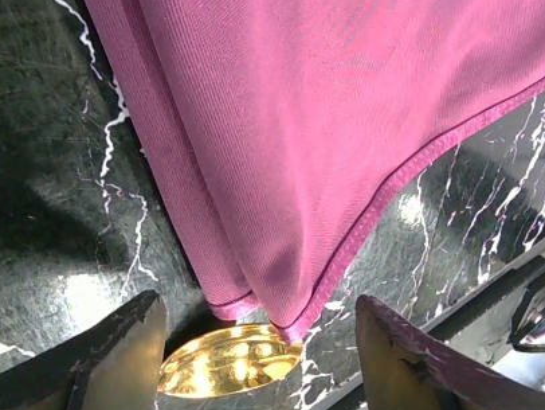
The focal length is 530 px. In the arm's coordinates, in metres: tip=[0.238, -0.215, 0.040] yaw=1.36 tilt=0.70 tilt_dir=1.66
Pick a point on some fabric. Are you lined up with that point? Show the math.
Fabric: pixel (302, 54)
Spot straight below the gripper: (222, 267)
Gap right in the image ≈ 0.030 m
Gap up in the image ≈ 0.059 m
Image right, in the arm's axes = (cos(yaw), sin(yaw)) = (cos(1.36), sin(1.36)) = (0.209, 0.978)
Image up, in the arm's axes = (-sin(yaw), cos(yaw)) = (-0.978, 0.209)
Move = gap right × image right + gap up × image up = 0.030 × (0.209, 0.978) + 0.059 × (-0.978, 0.209) = (-0.051, 0.042) m
Goal = tip + move = (0.238, -0.215) + (-0.051, 0.042) = (0.187, -0.173) m
Distance to move = √((-0.051)² + 0.042²) = 0.066 m
Lined up (within 0.02 m)? 0.066 ≥ 0.02, so no
